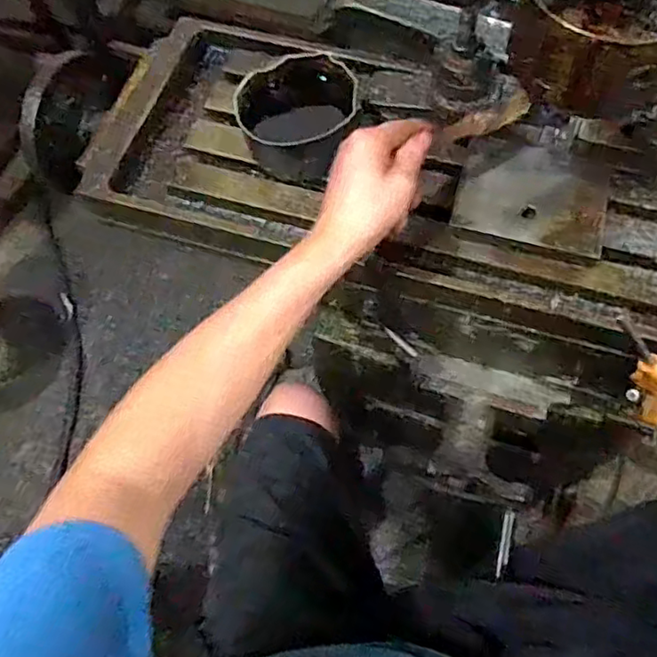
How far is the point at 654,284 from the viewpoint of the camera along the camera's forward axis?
19.45 inches

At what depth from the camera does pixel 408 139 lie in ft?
1.421

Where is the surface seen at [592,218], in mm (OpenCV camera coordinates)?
(228, -96, 496)

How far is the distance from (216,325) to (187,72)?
367 millimetres

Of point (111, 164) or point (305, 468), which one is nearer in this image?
point (111, 164)

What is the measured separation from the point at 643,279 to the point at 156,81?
0.512m

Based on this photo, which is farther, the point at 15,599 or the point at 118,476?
the point at 118,476

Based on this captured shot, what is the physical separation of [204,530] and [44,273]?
116.3cm

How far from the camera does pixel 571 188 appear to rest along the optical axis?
50.6cm

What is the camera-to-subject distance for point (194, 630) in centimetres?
62.1

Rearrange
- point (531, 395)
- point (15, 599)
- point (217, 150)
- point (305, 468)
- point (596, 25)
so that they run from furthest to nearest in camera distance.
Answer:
point (305, 468) > point (531, 395) > point (217, 150) > point (596, 25) > point (15, 599)

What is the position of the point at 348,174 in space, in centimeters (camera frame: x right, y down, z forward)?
(1.5, -10.8, 41.0)

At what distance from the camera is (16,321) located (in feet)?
5.164

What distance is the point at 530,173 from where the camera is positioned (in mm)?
515

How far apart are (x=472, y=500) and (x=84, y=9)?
163.1cm

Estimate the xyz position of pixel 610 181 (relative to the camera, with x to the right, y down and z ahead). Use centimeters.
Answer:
(25.6, -13.4, 51.9)

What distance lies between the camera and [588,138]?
1.650 ft

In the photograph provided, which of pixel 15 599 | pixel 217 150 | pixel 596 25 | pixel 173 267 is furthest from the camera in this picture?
pixel 173 267

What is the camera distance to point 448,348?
655 mm

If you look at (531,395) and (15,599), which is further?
(531,395)

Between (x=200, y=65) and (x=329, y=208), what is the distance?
1.067 ft

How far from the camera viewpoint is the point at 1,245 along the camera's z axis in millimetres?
1641

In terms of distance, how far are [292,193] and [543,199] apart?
22.4 centimetres
